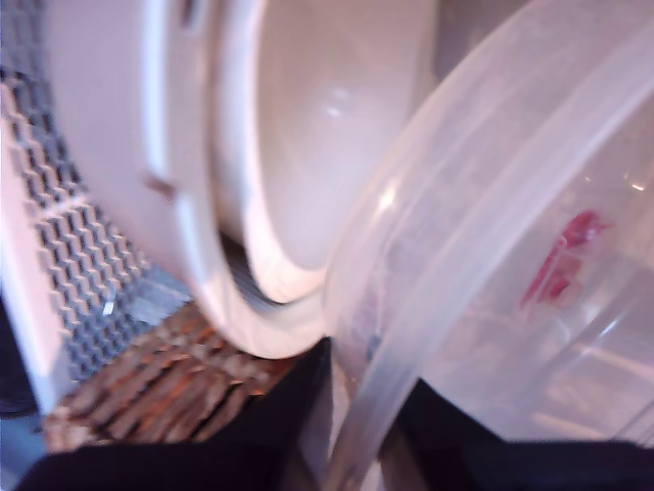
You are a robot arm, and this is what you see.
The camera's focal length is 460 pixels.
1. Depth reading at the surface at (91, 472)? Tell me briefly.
Its depth is about 5.5 centimeters.
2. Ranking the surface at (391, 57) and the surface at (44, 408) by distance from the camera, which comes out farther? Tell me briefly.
Farther: the surface at (391, 57)
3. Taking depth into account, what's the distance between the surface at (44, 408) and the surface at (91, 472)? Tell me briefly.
I'd say 25.2 centimeters.
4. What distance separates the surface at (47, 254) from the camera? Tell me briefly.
It's roughly 22.9 centimeters from the lens.
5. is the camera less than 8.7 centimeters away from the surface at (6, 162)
No.
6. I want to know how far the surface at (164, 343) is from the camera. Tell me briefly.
Estimated at 29.1 centimeters.
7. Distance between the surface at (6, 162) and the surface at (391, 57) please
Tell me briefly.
Straight line: 22.1 centimeters.
